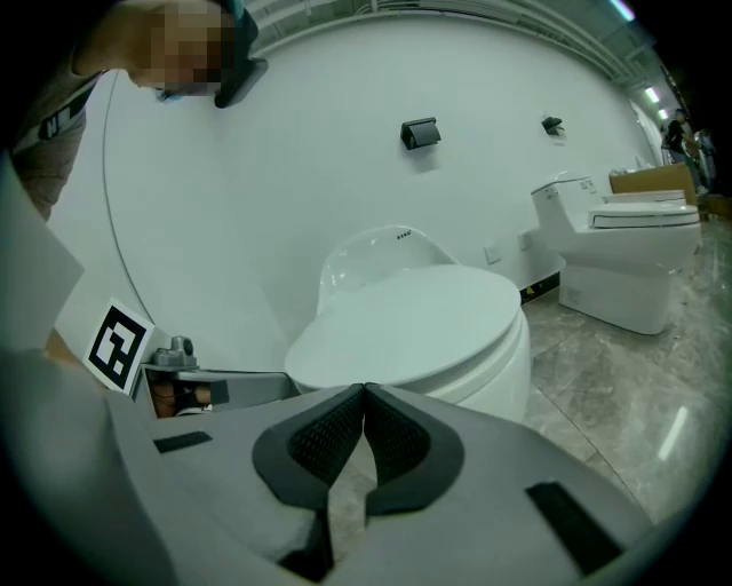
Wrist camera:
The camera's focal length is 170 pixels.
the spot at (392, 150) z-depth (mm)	725
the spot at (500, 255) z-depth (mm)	783
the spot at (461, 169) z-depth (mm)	711
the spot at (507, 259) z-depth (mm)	782
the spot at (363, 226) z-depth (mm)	827
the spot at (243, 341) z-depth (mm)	721
